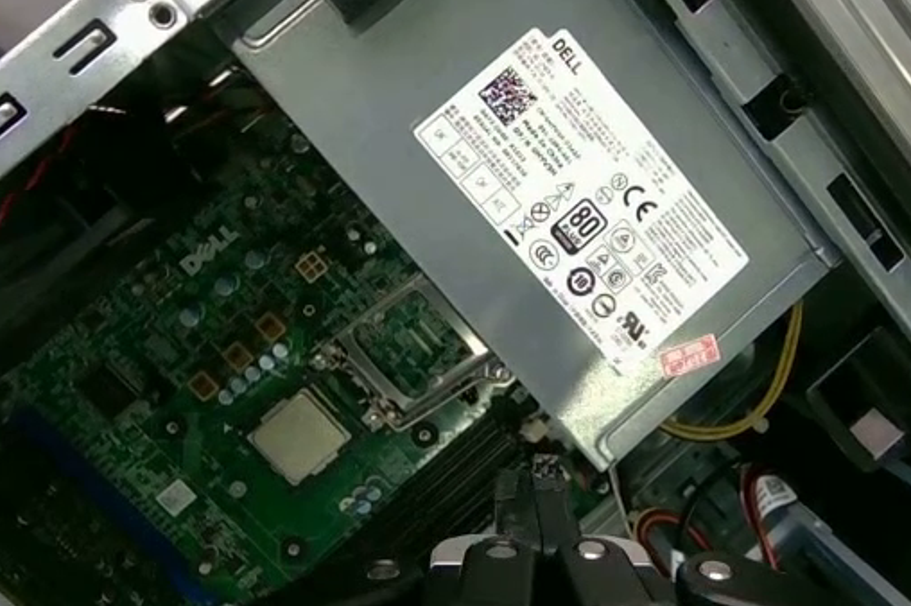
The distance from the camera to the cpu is 298mm.
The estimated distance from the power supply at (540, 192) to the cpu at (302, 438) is 190mm.
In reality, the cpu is 33mm wide.
